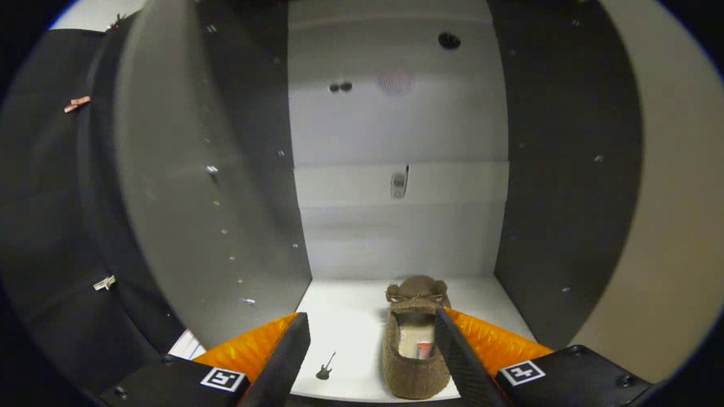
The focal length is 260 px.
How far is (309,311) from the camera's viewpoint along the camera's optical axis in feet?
1.17

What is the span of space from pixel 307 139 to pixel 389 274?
0.967ft

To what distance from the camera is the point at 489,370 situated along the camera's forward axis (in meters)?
0.07

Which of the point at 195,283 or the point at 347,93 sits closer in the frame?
the point at 195,283

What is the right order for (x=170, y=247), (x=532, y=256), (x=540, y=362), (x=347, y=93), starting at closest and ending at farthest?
(x=540, y=362), (x=170, y=247), (x=532, y=256), (x=347, y=93)

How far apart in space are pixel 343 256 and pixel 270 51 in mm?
390

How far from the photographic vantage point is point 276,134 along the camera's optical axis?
0.34 meters

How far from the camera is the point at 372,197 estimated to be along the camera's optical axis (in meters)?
0.41

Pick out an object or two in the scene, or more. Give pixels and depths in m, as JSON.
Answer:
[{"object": "shoe cabinet", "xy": [398, 226], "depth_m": 0.419}]

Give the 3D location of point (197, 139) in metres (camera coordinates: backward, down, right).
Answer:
(-0.180, -0.059, -0.134)

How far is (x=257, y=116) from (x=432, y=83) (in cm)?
25.2

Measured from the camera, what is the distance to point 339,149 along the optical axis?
387 millimetres

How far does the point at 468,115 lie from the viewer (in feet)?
1.16

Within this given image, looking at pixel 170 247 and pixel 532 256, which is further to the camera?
pixel 532 256

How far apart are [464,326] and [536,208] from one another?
0.25 metres

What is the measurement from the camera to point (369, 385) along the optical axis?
0.22 m

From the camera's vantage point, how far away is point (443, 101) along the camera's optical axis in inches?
13.89

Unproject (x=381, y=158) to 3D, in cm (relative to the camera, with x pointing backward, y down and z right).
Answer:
(-38.6, -7.7, 2.9)
